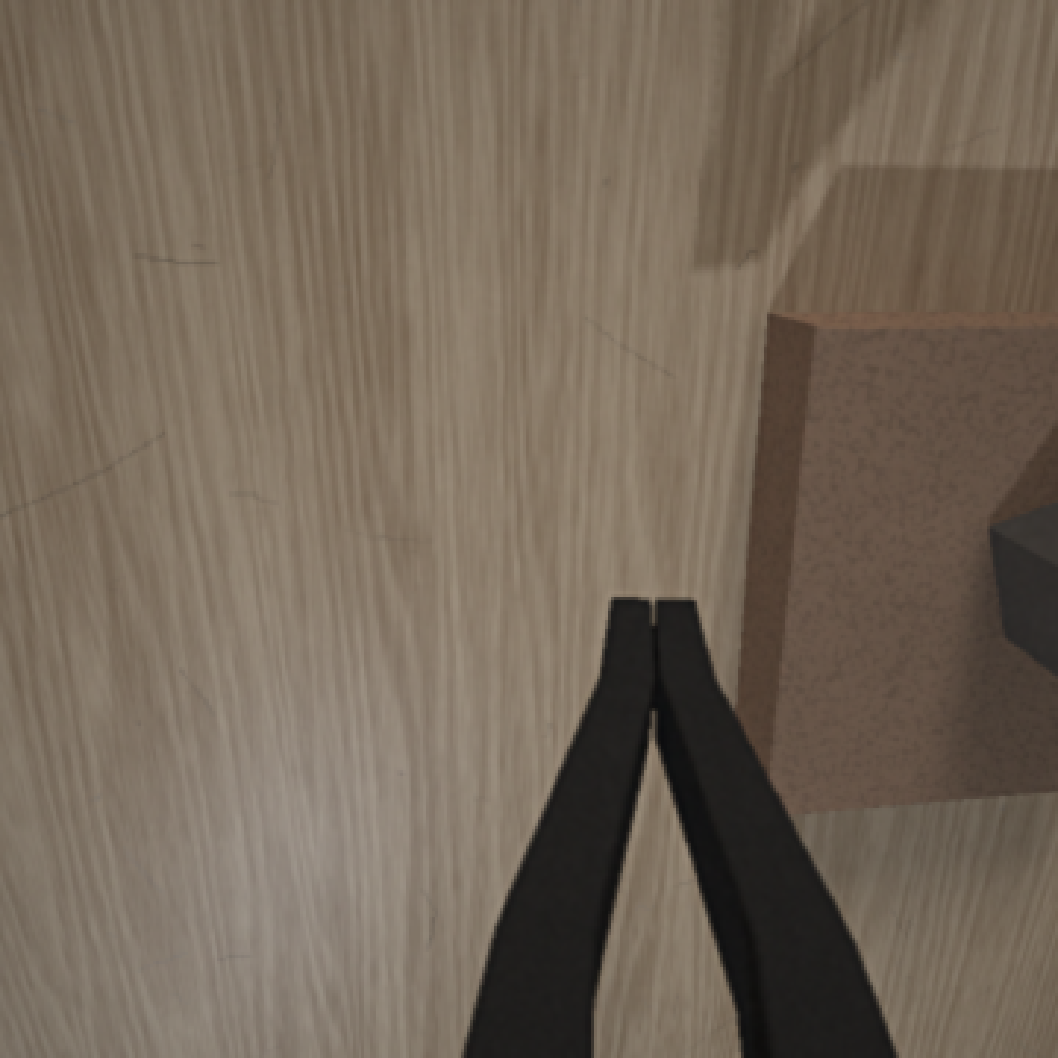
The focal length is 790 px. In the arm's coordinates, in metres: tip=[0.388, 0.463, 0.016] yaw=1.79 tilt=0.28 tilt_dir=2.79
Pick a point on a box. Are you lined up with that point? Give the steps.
Box: at (906, 536)
Where the gripper would land: (599, 512)
Gap right in the image ≈ 0.077 m
Gap up in the image ≈ 0.003 m
Image right, in the arm's axes = (cos(yaw), sin(yaw)) = (cos(1.79), sin(1.79)) = (-0.217, 0.976)
Image up, in the arm's axes = (-sin(yaw), cos(yaw)) = (-0.976, -0.217)
Move = gap right * image right + gap up * image up = 0.077 * (-0.217, 0.976) + 0.003 * (-0.976, -0.217) = (-0.020, 0.075) m
New position = tip + move = (0.388, 0.463) + (-0.020, 0.075) = (0.368, 0.538) m
Length of the move = sqrt((-0.020)^2 + 0.075^2) = 0.078 m
Lined up (within 0.02 m)? 0.078 >= 0.02, so no
